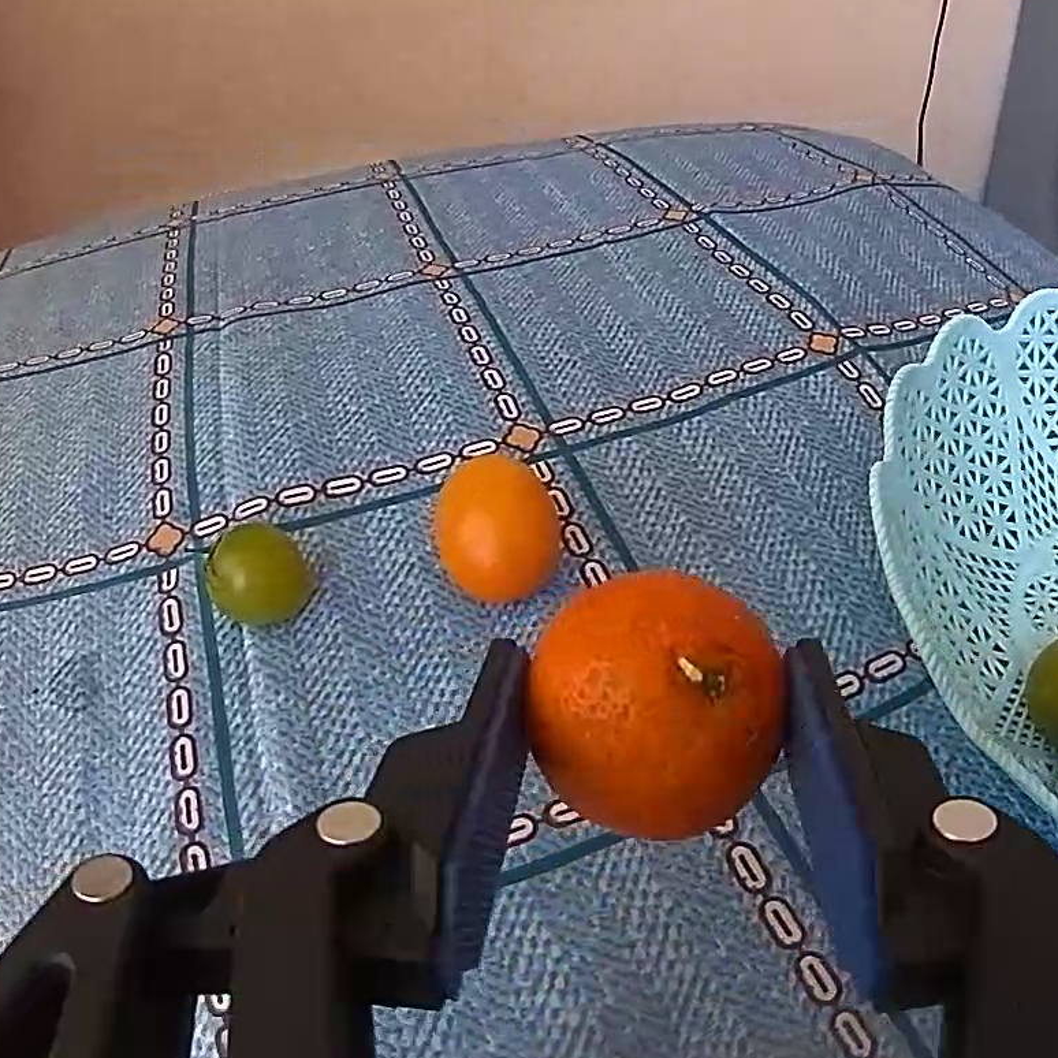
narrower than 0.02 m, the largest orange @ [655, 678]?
No
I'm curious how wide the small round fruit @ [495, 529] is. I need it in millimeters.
34 mm
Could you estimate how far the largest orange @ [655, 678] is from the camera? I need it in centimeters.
10 cm
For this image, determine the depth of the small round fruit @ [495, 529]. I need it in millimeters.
221 mm
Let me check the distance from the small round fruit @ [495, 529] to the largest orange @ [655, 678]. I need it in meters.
0.12 m
